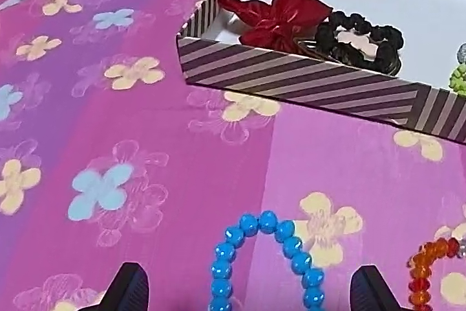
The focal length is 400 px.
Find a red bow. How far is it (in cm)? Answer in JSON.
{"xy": [293, 12], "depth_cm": 27.1}
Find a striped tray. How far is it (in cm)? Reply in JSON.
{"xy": [297, 80], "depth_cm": 22.5}
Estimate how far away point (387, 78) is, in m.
0.20
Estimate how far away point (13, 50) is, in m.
0.30
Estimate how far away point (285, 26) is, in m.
0.26
